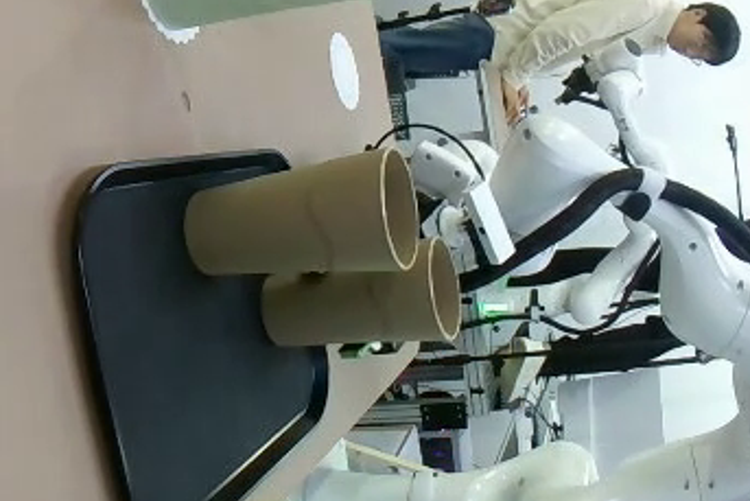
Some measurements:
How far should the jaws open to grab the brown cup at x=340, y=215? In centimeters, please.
roughly 7.3cm
